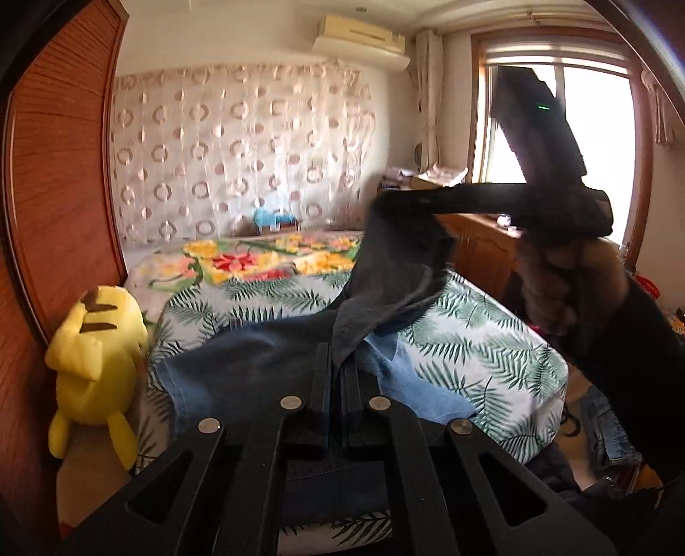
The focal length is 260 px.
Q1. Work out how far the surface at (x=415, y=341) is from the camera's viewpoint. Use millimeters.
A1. 382mm

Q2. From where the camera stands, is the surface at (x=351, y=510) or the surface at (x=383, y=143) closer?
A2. the surface at (x=351, y=510)

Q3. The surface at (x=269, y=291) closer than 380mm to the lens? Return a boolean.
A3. false

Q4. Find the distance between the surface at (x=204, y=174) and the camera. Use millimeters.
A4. 1601mm

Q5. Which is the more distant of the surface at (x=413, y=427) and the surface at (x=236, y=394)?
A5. the surface at (x=236, y=394)

